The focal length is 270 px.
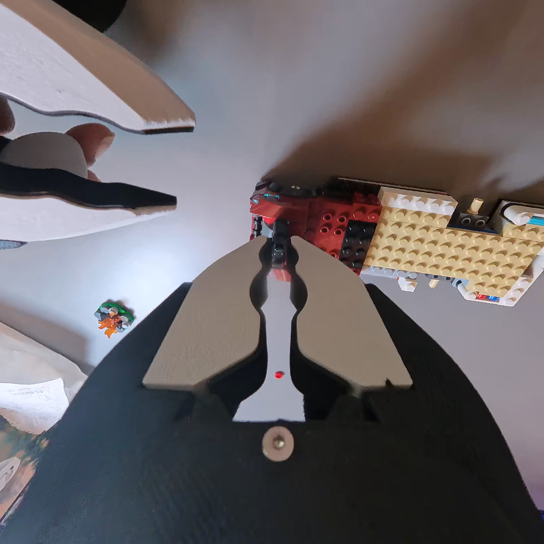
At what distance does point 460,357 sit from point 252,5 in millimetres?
290

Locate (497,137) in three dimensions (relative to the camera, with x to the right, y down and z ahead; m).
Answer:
(0.120, -0.072, 0.138)

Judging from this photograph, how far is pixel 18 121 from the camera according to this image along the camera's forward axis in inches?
6.50

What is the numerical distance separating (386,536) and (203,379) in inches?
1.72

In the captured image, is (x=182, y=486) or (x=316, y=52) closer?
(x=182, y=486)

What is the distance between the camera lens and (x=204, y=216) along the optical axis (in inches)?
7.41

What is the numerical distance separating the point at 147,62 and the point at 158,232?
0.340 ft

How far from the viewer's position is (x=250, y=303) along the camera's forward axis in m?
0.088

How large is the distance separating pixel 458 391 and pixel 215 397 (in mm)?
56

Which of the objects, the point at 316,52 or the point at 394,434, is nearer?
the point at 394,434

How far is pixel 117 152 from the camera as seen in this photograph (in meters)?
0.169

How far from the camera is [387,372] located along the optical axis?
0.067 m

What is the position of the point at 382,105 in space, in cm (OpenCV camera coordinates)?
(5.8, -8.8, 13.7)

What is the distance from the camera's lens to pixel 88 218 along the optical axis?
104mm

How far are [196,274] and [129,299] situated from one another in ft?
0.245

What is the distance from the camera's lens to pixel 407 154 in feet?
0.488

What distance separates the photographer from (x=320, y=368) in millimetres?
69

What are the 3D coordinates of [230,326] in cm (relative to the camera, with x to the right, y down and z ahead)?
(-1.2, 1.5, 8.0)

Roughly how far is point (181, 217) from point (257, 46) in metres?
0.111

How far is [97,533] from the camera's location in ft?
0.139
